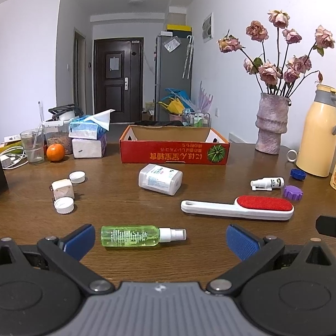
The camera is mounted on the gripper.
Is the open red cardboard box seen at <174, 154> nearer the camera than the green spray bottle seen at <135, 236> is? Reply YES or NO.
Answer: NO
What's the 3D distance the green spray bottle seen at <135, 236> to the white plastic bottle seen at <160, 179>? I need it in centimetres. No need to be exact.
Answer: 17
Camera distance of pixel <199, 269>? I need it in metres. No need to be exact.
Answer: 0.26
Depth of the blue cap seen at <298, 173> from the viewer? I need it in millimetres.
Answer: 566
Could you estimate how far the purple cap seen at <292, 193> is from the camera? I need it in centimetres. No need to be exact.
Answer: 44
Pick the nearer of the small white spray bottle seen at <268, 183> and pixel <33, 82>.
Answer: small white spray bottle seen at <268, 183>
